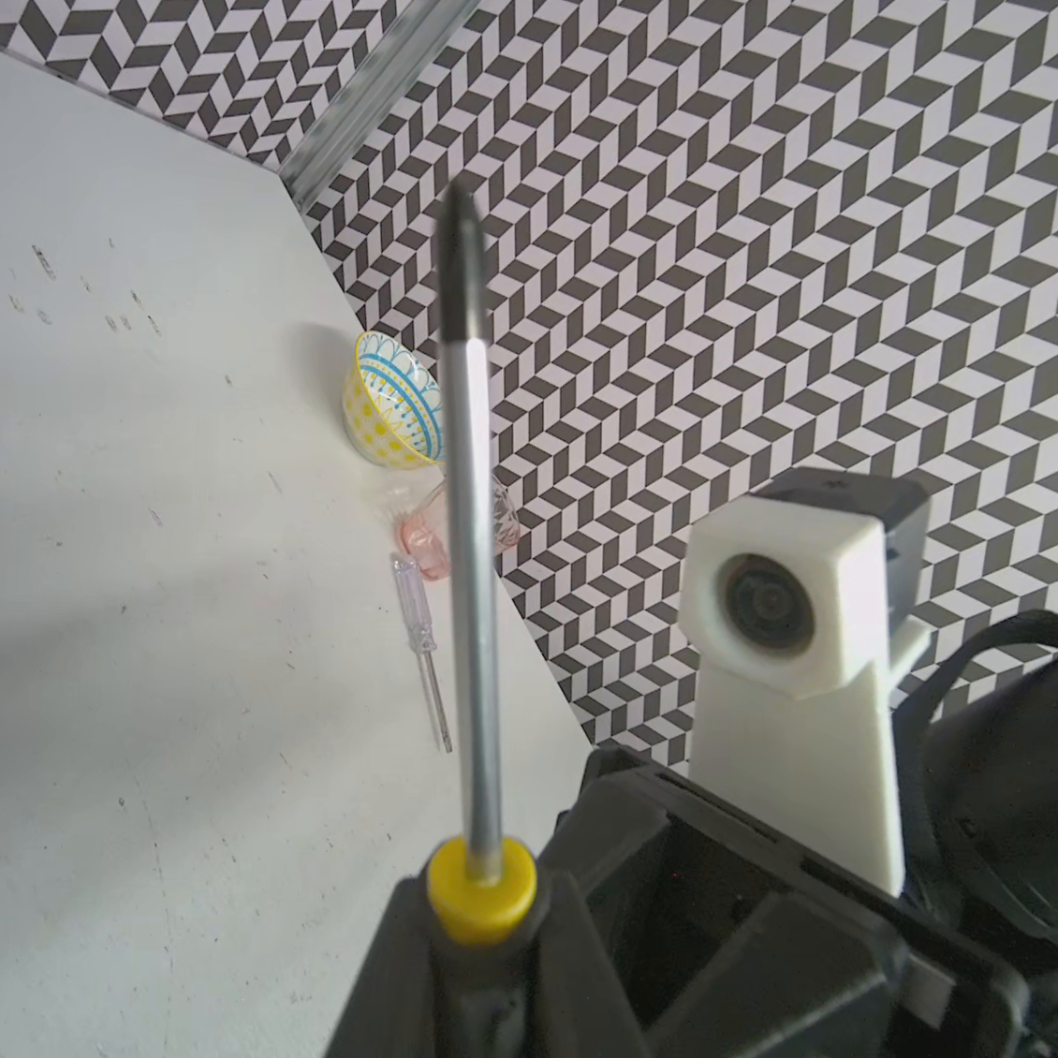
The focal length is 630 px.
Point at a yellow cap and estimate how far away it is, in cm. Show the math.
Location: (479, 911)
Endpoints: (427, 891), (536, 891)
Size in the image = 536 - 427 = 109 px
True size ≈ 1.4 cm
Depth = focal length · true size / size in the image = 630 · 1.4 / 109 = 8.1 cm
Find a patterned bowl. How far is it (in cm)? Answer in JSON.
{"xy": [392, 381], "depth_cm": 56.3}
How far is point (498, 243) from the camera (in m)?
0.657
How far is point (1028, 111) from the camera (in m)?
0.466
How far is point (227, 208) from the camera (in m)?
0.578
